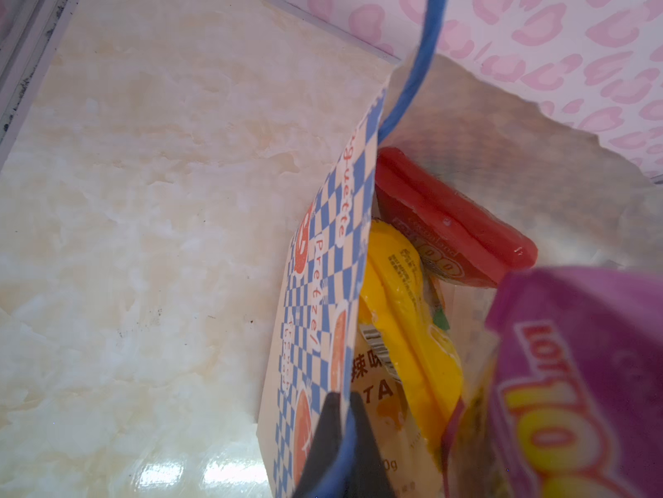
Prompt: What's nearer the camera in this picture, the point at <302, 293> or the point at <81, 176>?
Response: The point at <302, 293> is in front.

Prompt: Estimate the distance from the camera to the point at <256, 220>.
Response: The point at <256, 220> sits about 13.9 inches away.

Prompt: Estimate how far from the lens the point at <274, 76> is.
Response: The point at <274, 76> sits about 15.5 inches away.

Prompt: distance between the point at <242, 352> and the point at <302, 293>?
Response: approx 7.9 inches

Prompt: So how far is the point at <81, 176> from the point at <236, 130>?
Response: Roughly 6.7 inches.

